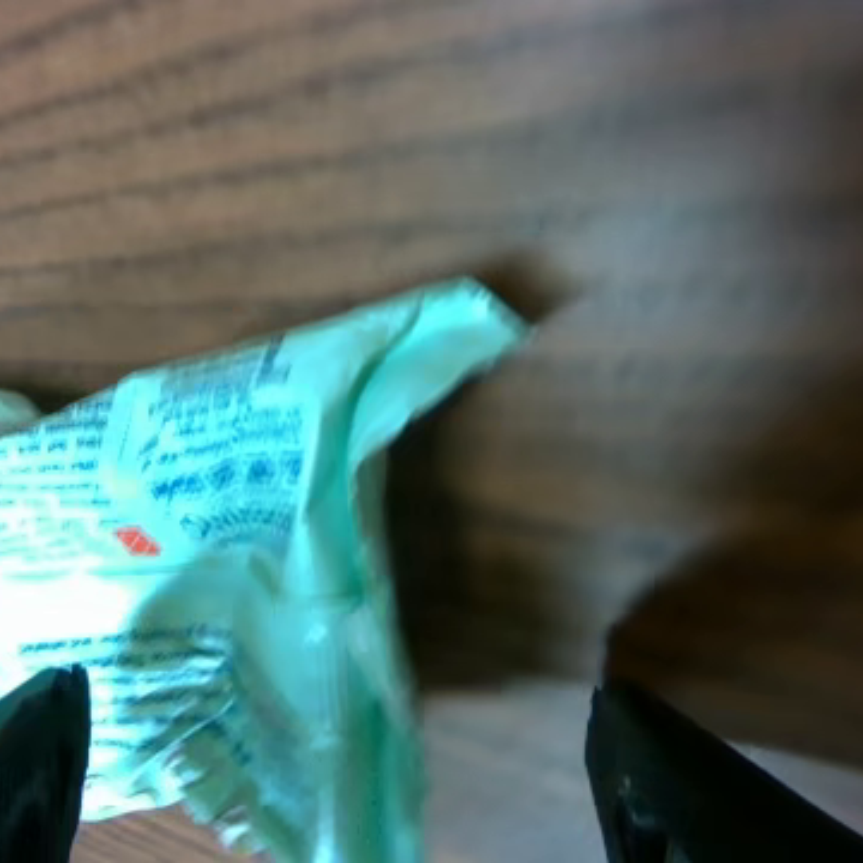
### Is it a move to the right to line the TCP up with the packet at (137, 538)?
Nope

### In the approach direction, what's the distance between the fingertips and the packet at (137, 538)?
Roughly 1.7 cm

